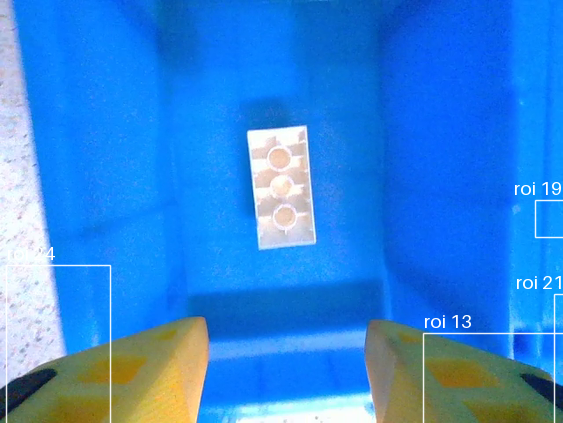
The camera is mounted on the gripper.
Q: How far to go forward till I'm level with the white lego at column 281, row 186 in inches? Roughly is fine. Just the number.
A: 4
